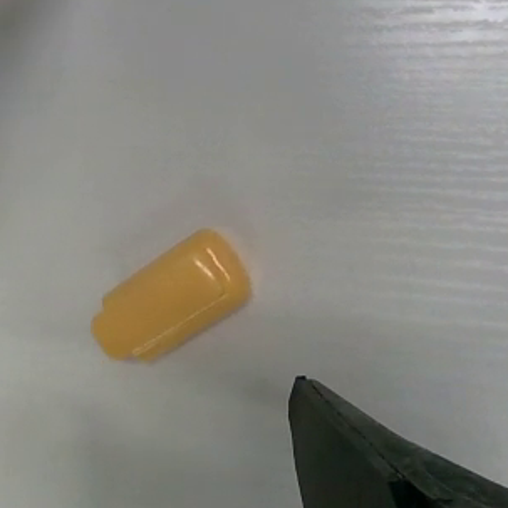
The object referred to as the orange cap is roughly 0.05 m long.
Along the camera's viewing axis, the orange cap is 0.19 m out.
